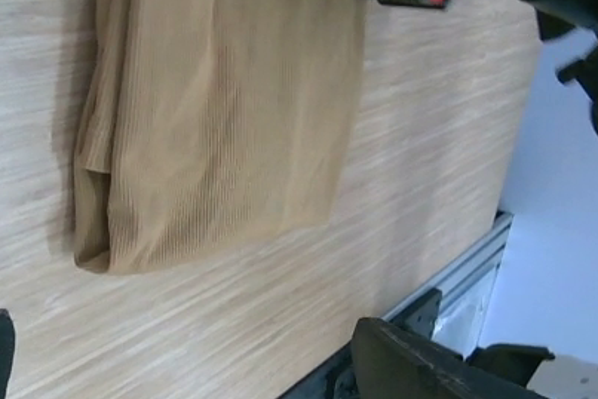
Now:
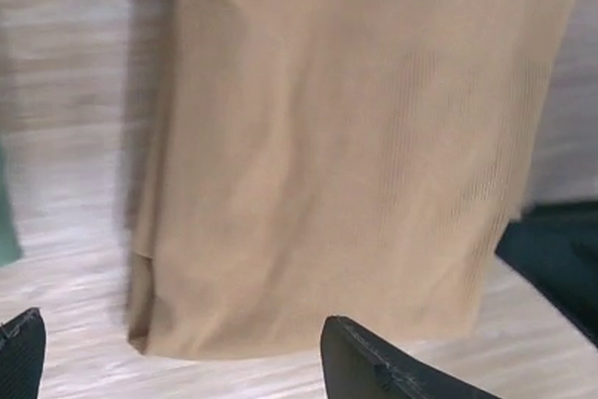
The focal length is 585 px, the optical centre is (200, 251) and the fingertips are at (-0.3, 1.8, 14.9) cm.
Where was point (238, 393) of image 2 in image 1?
[156, 309]
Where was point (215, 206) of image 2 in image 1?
[166, 115]
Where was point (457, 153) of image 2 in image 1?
[325, 60]
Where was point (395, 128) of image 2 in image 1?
[286, 37]
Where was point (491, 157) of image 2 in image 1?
[345, 66]
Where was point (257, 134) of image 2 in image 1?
[200, 41]
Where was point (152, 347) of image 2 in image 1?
[113, 262]
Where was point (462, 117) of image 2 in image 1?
[326, 29]
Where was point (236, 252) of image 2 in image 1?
[178, 159]
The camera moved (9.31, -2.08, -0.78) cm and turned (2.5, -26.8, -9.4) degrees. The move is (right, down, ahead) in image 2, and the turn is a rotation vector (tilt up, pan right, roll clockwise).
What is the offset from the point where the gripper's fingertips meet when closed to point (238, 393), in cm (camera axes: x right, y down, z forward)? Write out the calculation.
Match in image 1: (156, 309)
Lens distortion: small
Corrected for the turn = (156, 309) rotated by (-2.5, 26.8, 9.4) degrees = (429, 356)
Parallax in x = 429 - 238 = 191 px
Pixels from centre = 429 - 200 = 229 px
Depth = (focal length * move right - pixels from centre * move ahead) / parallax = (585 * 9.31 - 229 * (-0.78)) / 191 = (5446.35 - (-178.62)) / 191 = 5624.97 / 191 = 29.5 cm
Right of the camera = (x - centre x) * depth / focal length = (238 - 200) * 29.5 / 585 = 1.9 cm
Down from the camera = (y - centre y) * depth / focal length = (393 - 251) * 29.5 / 585 = 7.2 cm
Offset = (right, down, depth) - fingertips = (1.9, 7.2, 29.5) - (-0.3, 1.8, 14.9) = (2.2, 5.4, 14.6) cm
Between the fingers? no
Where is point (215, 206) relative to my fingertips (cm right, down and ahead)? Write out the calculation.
Match in image 1: (166, 115)
Lens distortion: small
Corrected for the turn = (166, 115) rotated by (-2.5, 26.8, 9.4) degrees = (476, 150)
Parallax in x = 476 - 215 = 261 px
Pixels from centre = 476 - 200 = 276 px
Depth = (focal length * move right - pixels from centre * move ahead) / parallax = (585 * 9.31 - 276 * (-0.78)) / 261 = (5446.35 - (-215.28)) / 261 = 5661.63 / 261 = 21.7 cm
Right of the camera = (x - centre x) * depth / focal length = (215 - 200) * 21.7 / 585 = 0.6 cm
Down from the camera = (y - centre y) * depth / focal length = (206 - 251) * 21.7 / 585 = -1.7 cm
Offset = (right, down, depth) - fingertips = (0.6, -1.7, 21.7) - (-0.3, 1.8, 14.9) = (0.9, -3.5, 6.8) cm
Between the fingers? no
